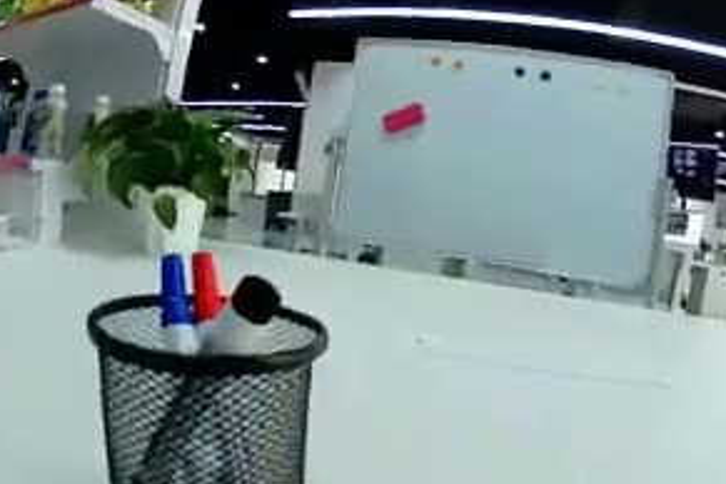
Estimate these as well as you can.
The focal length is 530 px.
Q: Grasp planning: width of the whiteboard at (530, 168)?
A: 57.8 centimetres
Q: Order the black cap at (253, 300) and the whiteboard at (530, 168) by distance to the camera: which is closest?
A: The black cap
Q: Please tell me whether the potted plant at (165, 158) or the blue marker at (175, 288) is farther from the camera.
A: The potted plant
